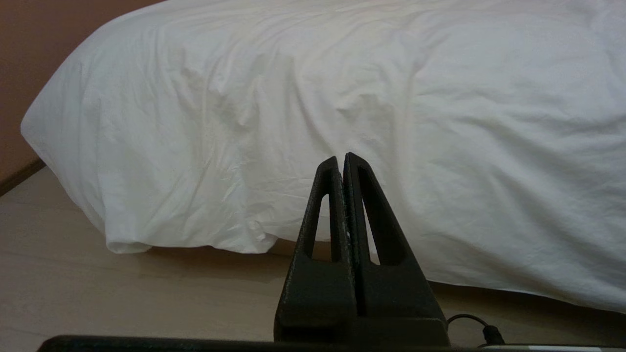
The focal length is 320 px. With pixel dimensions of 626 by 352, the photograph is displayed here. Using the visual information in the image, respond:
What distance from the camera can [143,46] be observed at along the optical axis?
1.992ft

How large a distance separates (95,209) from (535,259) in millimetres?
882

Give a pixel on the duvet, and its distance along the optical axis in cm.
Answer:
(343,98), 49.9 cm

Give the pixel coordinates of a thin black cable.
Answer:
[479, 320]

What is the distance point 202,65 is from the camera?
1.857 feet

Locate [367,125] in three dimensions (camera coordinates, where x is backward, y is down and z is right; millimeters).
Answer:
(-505, -86, 83)

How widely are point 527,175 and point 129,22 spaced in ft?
2.679

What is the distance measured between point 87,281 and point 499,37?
3.718ft

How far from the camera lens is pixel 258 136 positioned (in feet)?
1.782

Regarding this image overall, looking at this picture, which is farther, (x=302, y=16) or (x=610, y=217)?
(x=302, y=16)

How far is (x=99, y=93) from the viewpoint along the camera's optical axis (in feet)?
2.015

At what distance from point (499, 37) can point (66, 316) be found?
1.135 m

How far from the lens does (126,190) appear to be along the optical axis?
62.3 centimetres

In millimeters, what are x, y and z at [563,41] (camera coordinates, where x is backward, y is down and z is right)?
(-498, -217, 392)

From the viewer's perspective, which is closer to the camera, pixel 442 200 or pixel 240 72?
pixel 442 200

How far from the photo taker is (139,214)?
0.621 meters

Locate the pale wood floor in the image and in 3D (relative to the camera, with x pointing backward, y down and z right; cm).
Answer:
[98, 294], at (-85.1, 30.9, -58.3)

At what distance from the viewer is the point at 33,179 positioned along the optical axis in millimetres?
1280

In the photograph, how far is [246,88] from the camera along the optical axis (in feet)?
1.791

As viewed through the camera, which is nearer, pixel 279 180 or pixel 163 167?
pixel 279 180
